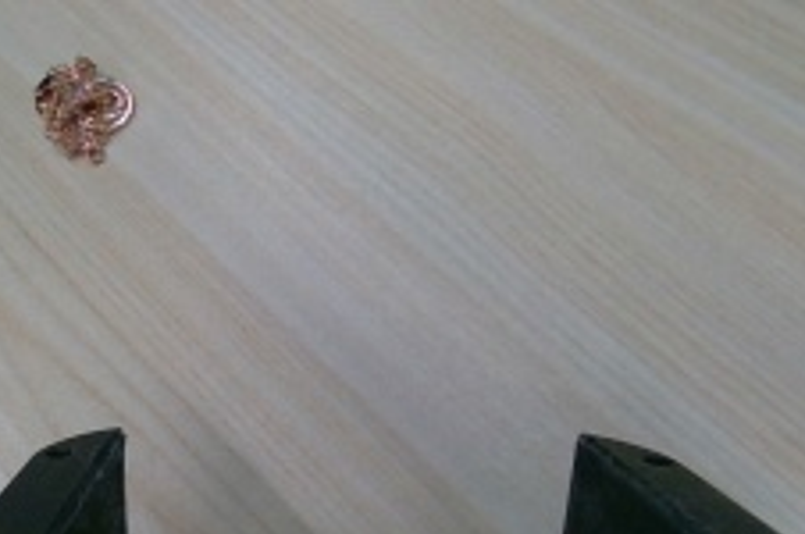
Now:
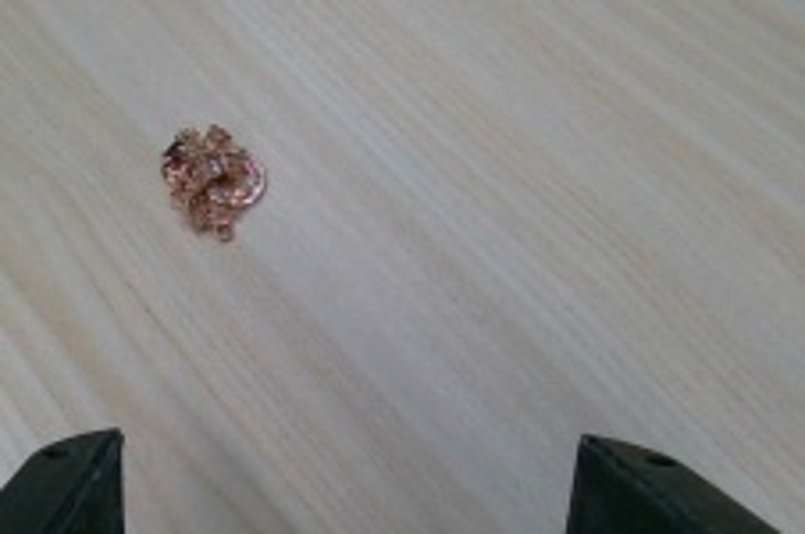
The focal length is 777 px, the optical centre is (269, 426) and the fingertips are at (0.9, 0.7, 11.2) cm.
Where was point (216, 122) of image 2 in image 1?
[81, 53]
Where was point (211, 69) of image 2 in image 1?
[82, 10]
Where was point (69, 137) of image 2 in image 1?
out of view
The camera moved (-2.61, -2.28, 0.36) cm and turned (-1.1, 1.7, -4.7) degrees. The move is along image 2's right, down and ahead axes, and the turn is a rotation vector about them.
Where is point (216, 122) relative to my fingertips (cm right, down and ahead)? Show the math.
Same point in image 1: (81, 53)
Lens distortion: small
Corrected for the turn = (81, 53) rotated by (1.1, -1.7, 4.7) degrees = (87, 16)
Parallax in x = 87 - 216 = -129 px
Pixels from centre = 87 - 269 = -182 px
Depth = (focal length * move right - pixels from centre * move ahead) / parallax = (777 * (-2.61) - (-182) * 0.36) / (-129) = (-2027.97 - (-65.52)) / (-129) = -1962.45 / (-129) = 15.2 cm
Right of the camera = (x - centre x) * depth / focal length = (216 - 269) * 15.2 / 777 = -1.0 cm
Down from the camera = (y - centre y) * depth / focal length = (122 - 426) * 15.2 / 777 = -5.9 cm
Offset = (right, down, depth) - fingertips = (-1.0, -5.9, 15.2) - (0.9, 0.7, 11.2) = (-1.9, -6.6, 4.0) cm
If I closed now, would that point be between the fingertips? no
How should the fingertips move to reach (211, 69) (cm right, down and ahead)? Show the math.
Same point in image 1: (82, 10)
Lens distortion: small
Corrected for the turn = (82, 10) rotated by (1.1, -1.7, 4.7) degrees = (91, -28)
Parallax in x = 91 - 211 = -120 px
Pixels from centre = 91 - 269 = -178 px
Depth = (focal length * move right - pixels from centre * move ahead) / parallax = (777 * (-2.61) - (-178) * 0.36) / (-120) = (-2027.97 - (-64.08)) / (-120) = -1963.89 / (-120) = 16.4 cm
Right of the camera = (x - centre x) * depth / focal length = (211 - 269) * 16.4 / 777 = -1.2 cm
Down from the camera = (y - centre y) * depth / focal length = (69 - 426) * 16.4 / 777 = -7.5 cm
Offset = (right, down, depth) - fingertips = (-1.2, -7.5, 16.4) - (0.9, 0.7, 11.2) = (-2.1, -8.2, 5.2) cm
If I closed now, would that point be between the fingertips? no
